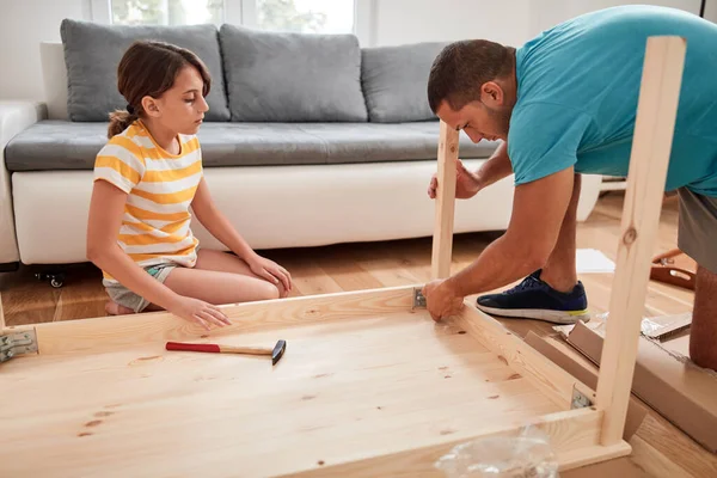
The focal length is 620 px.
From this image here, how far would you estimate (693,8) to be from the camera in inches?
151

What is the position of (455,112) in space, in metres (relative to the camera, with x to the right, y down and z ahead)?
(0.19, -0.25, 1.23)

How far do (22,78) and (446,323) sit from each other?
7.76 ft

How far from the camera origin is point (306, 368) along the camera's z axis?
4.07 feet

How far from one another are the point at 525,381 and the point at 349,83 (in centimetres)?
182

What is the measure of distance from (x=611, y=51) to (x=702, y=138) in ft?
0.77

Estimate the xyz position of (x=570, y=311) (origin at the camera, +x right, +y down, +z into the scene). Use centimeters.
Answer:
(56, 19, 165)

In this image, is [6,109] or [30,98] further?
[30,98]

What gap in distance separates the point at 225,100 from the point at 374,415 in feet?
5.88

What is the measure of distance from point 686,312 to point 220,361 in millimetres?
1261

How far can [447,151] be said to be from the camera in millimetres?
1456

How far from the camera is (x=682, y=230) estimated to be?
4.44 feet

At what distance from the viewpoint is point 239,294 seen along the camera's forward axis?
1477 mm

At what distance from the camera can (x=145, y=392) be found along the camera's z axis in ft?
3.73

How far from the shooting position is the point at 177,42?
2.45 meters

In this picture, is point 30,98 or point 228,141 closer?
point 228,141

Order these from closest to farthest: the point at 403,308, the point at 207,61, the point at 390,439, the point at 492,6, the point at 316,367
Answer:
the point at 390,439, the point at 316,367, the point at 403,308, the point at 207,61, the point at 492,6

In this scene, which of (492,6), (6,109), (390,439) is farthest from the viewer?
(492,6)

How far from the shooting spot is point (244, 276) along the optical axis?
1.52 m

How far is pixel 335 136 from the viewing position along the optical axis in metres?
2.16

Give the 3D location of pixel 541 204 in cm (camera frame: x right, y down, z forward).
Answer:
(33, -6, 112)

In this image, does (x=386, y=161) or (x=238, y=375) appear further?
(x=386, y=161)

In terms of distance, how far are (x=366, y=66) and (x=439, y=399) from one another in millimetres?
2030
